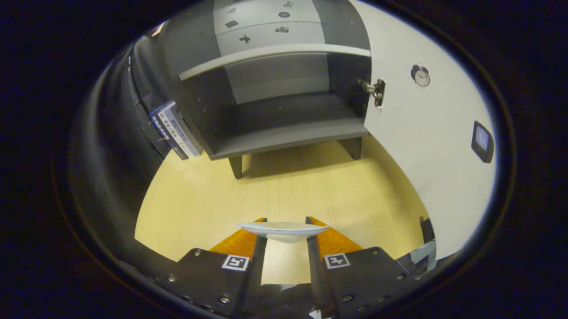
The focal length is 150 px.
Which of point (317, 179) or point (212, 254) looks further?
point (317, 179)

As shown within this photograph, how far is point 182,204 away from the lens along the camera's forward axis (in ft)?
1.093

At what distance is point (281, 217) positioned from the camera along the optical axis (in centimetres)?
27.5

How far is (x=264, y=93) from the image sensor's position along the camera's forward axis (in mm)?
444

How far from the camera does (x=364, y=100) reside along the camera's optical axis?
0.832 ft

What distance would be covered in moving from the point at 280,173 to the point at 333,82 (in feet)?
1.227

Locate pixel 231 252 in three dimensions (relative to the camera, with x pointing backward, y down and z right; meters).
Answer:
(-0.076, 0.068, -0.037)

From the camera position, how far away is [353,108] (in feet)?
1.038

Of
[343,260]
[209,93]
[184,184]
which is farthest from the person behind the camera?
[184,184]

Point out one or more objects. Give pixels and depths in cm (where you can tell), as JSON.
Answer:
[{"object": "pale wooden tabletop", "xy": [199, 195], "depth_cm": 34.4}, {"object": "shallow light-grey dish", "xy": [282, 230]}, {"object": "dark grey cabinet", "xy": [275, 101], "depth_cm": 41.4}, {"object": "metal hinge", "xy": [376, 91], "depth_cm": 17.6}, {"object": "small striped box", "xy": [175, 128], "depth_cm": 36.8}]

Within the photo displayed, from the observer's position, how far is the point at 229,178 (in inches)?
14.41

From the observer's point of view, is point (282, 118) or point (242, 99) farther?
point (242, 99)

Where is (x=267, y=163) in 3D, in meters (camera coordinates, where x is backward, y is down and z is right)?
(-0.379, -0.006, -0.052)

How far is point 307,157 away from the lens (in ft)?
1.208

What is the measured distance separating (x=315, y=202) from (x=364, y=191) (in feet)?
0.361

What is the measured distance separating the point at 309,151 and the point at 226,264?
0.354 metres

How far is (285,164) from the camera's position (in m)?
0.366

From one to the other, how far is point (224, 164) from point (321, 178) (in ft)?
0.921
